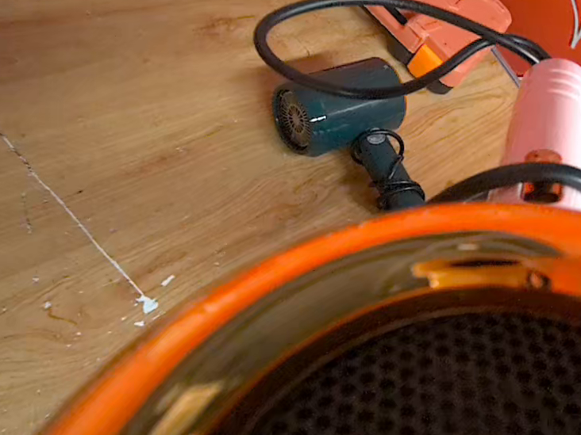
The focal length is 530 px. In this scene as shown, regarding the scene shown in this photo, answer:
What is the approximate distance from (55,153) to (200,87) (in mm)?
129

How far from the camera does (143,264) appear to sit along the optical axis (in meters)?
0.466

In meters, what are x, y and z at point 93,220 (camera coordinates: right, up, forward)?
(-0.133, 0.000, 0.471)

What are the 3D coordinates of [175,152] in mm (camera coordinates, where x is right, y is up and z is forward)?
(-88, 53, 515)

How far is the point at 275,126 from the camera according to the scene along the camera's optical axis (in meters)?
0.556

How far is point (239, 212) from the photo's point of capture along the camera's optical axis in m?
0.507

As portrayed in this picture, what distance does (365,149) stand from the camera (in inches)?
20.91

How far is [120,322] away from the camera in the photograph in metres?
0.443

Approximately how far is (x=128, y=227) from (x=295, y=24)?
285 millimetres

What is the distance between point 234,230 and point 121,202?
0.273ft

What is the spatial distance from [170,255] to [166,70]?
6.69 inches

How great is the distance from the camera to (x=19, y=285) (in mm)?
440

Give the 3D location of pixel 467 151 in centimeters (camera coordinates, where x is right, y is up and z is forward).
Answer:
(21.4, 7.6, 63.1)

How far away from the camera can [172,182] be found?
501 millimetres

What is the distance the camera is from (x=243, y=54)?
58.4cm

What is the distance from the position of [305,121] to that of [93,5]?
206 millimetres

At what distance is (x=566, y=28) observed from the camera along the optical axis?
0.704m
